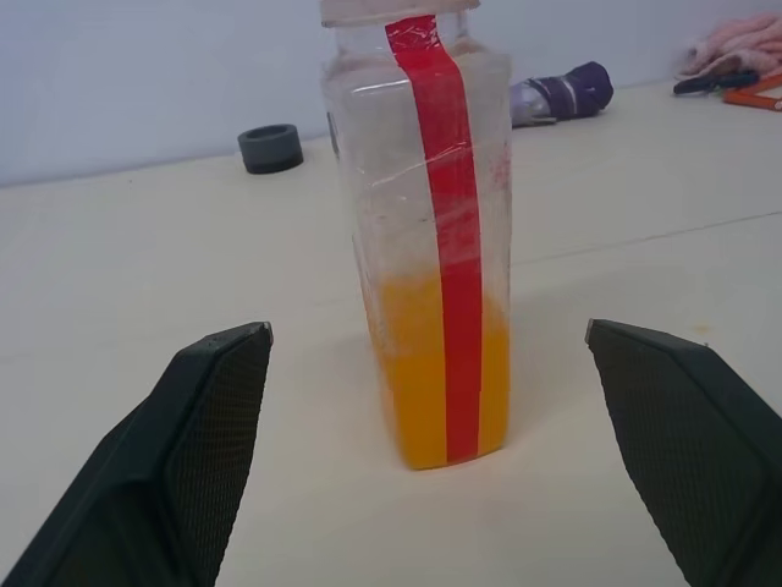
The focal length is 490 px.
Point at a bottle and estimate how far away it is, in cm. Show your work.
Pixel: (429, 245)
Opposite edges: (352, 235), (511, 232)
Size in pixels = sqrt((511 - 352)^2 + (235 - 232)^2) = 159 px
Actual size ≈ 4.5 cm
Distance = focal length * actual size / size in pixels = 490 * 4.5 / 159 = 13.9 cm
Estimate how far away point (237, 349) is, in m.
0.084
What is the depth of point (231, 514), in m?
0.079
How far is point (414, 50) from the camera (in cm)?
11.6
